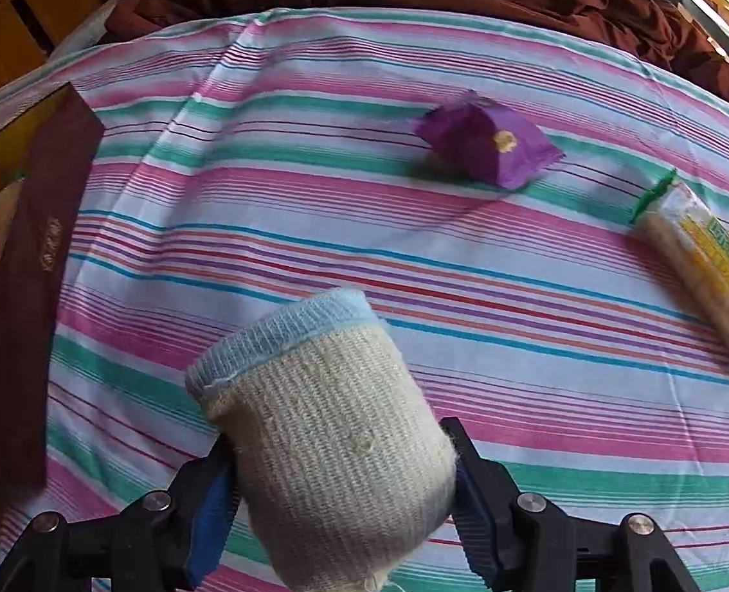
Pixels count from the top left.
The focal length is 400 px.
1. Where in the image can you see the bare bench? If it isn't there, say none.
none
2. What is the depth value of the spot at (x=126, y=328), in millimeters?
170
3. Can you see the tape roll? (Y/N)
N
